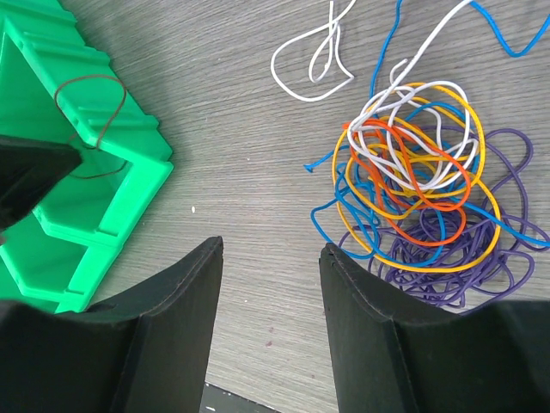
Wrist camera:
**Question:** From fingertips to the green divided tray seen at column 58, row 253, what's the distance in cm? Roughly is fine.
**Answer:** 36 cm

